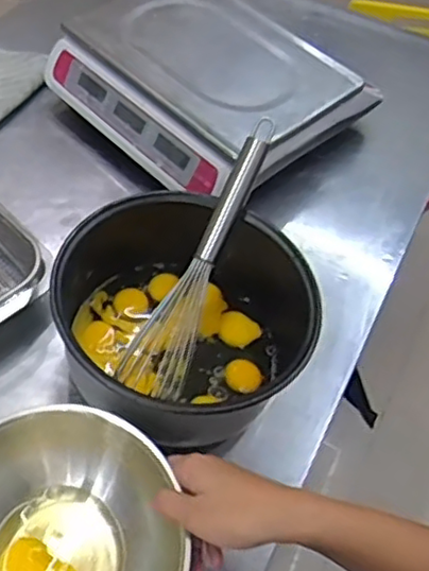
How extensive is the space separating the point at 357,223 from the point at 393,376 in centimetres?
133.8

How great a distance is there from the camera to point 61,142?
34.28 inches

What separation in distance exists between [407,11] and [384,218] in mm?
618

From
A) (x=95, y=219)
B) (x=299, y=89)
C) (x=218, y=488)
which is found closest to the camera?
(x=218, y=488)

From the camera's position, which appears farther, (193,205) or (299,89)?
(299,89)

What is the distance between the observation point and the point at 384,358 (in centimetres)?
211.9

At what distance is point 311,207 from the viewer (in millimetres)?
874

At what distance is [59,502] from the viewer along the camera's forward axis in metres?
0.576

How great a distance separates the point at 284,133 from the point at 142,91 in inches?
6.88

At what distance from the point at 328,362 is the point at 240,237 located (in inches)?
6.22

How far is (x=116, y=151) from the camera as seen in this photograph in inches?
33.06

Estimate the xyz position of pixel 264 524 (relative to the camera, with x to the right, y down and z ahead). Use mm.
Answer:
(31, 159, 481)

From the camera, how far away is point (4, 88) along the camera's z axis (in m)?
0.893

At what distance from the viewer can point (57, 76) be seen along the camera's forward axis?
0.864m

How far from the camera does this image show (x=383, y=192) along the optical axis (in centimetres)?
92.4

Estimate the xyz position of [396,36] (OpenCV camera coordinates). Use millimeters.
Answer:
(301, -419, 1153)

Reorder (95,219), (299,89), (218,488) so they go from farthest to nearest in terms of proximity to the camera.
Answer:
(299,89)
(95,219)
(218,488)

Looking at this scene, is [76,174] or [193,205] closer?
[193,205]

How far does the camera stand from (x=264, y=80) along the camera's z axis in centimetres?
83.4

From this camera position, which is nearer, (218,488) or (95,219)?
(218,488)

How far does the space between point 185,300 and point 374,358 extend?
4.969 ft

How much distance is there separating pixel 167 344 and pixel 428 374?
63.10 inches

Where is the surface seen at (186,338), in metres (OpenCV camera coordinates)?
(-0.029, 0.050, 0.677)
